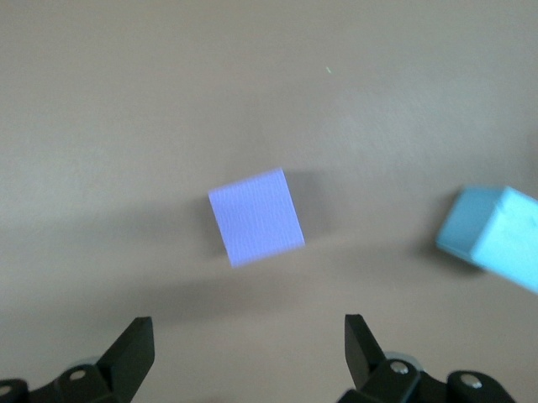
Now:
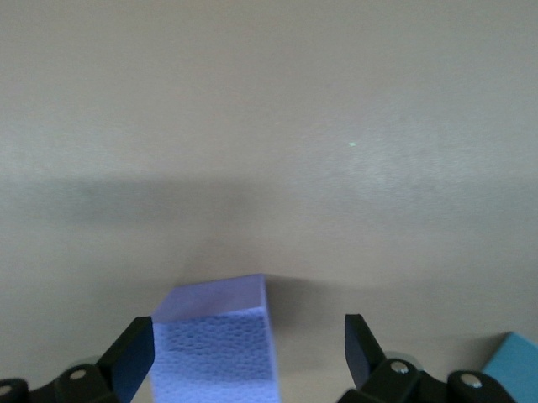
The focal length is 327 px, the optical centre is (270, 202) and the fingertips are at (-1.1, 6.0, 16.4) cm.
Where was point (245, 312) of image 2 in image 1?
[273, 196]
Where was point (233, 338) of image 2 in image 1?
[267, 214]
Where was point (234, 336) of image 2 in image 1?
[268, 212]
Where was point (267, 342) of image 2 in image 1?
[293, 215]
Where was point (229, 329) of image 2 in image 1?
[264, 208]
